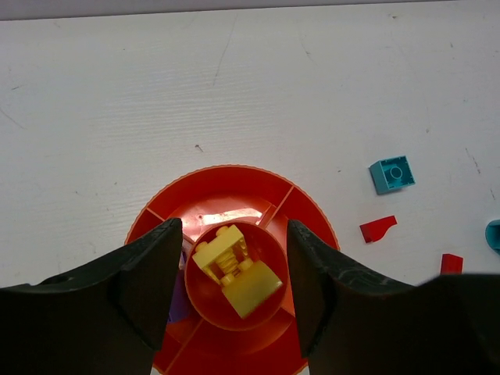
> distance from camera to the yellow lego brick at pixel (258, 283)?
Maybe 192 mm.
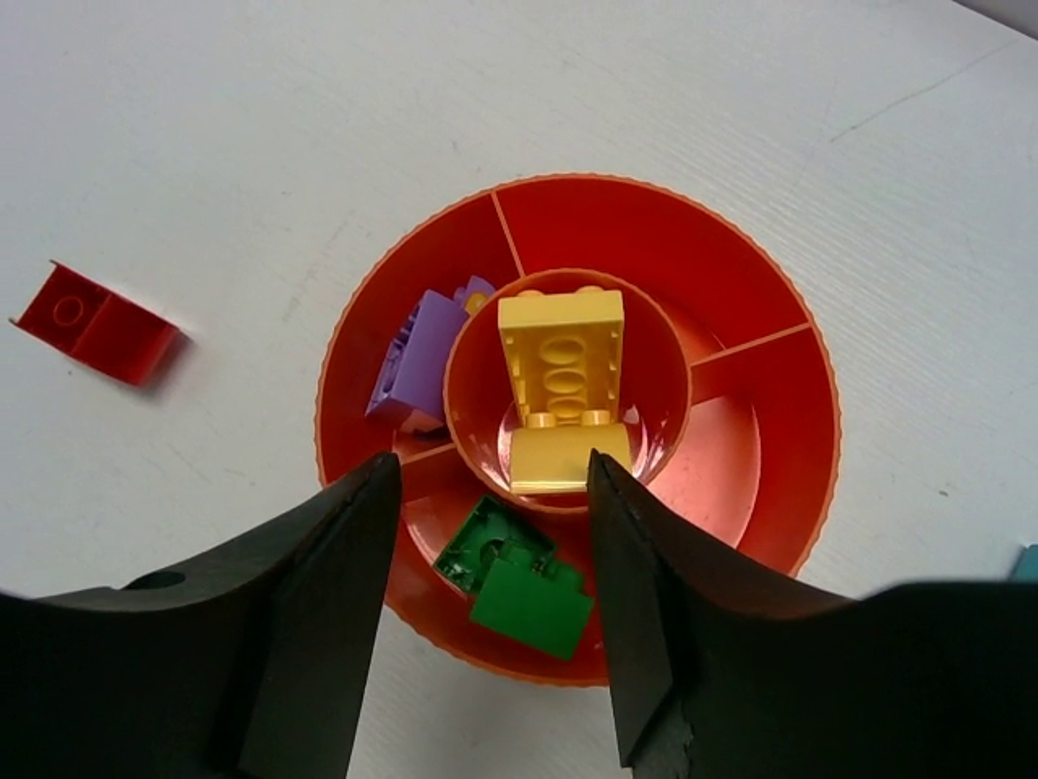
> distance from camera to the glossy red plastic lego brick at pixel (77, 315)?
Maybe 267 mm.
